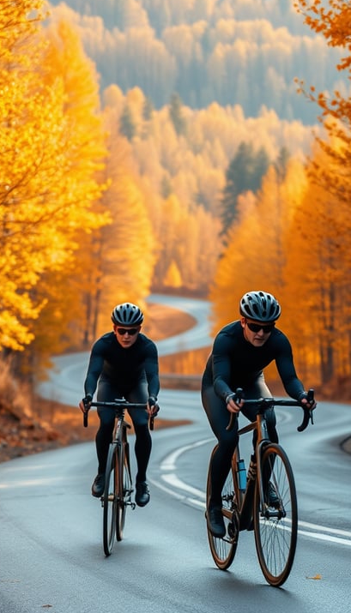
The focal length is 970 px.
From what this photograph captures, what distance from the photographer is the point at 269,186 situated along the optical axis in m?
61.9

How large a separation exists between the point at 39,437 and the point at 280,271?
35.3 meters

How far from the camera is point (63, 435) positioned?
26.7 m

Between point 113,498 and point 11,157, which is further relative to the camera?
point 11,157

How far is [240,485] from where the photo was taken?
6.84 metres

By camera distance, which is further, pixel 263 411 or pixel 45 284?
pixel 45 284

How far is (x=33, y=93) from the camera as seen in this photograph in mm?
28528

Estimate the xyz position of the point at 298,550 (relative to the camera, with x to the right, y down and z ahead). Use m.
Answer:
(1.01, 2.01, 8.00)

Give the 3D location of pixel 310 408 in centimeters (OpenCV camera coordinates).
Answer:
(88, 67, 638)

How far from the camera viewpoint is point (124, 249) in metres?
61.4

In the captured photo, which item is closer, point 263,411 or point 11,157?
point 263,411

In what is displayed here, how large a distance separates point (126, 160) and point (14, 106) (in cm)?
4394

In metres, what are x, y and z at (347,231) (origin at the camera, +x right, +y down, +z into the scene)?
(3.80, -1.65, 21.45)

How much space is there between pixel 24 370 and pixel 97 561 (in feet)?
85.4

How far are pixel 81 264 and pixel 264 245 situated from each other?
68.5 ft

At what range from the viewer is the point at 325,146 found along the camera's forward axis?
19.0 meters

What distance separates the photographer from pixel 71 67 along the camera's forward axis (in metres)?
39.0

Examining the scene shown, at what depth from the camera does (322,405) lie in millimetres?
38369

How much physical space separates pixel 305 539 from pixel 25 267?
1213 cm

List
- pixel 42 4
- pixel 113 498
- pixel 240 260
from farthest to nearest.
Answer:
1. pixel 240 260
2. pixel 42 4
3. pixel 113 498

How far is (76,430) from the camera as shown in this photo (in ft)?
102

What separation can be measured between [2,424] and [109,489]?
15.2 meters

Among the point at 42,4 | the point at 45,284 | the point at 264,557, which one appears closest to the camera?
the point at 264,557
